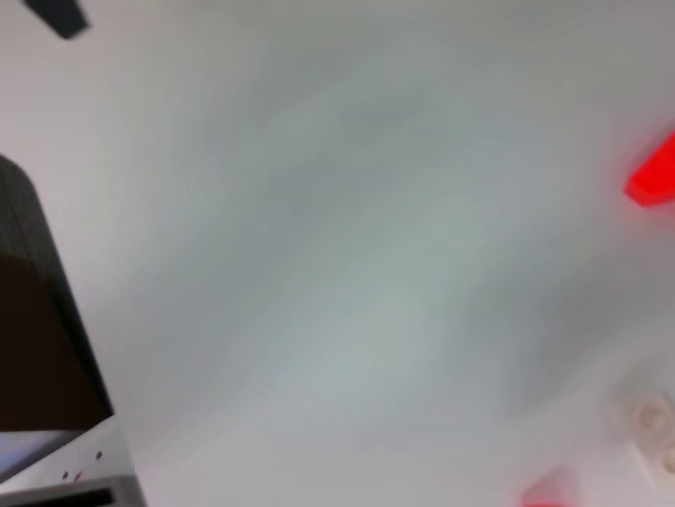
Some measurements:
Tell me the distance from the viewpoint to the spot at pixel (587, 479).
About 22.9 cm
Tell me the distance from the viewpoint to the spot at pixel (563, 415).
About 23.6 cm
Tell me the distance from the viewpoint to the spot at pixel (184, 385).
About 28.6 cm
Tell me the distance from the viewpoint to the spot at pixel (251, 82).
About 30.9 cm
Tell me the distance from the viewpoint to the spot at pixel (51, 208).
About 32.8 cm
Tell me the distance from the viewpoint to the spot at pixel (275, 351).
About 27.6 cm
